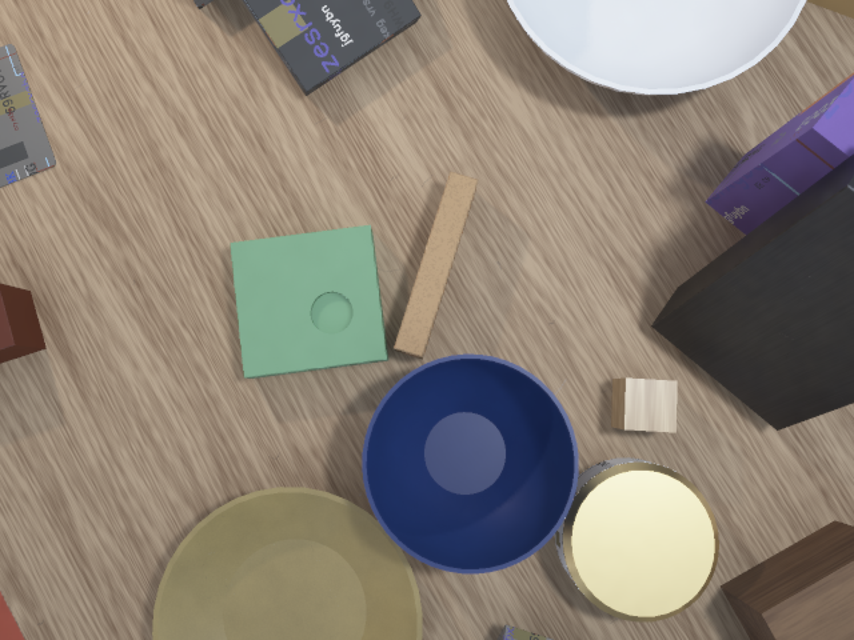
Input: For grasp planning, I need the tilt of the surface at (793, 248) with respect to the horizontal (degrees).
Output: 67°
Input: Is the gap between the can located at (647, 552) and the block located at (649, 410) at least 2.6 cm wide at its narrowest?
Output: no
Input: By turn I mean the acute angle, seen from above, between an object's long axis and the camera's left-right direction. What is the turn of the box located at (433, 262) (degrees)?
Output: 73°
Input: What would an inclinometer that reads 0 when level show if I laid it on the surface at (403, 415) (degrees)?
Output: 56°
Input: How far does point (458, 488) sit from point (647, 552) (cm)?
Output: 11.0 cm
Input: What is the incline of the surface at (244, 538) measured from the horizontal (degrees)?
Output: 33°
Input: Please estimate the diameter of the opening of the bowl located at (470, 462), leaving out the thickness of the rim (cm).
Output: 10.7 cm
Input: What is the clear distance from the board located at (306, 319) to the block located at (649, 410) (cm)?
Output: 13.5 cm
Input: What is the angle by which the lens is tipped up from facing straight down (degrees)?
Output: 6°
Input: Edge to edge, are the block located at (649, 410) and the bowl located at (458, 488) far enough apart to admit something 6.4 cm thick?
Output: no
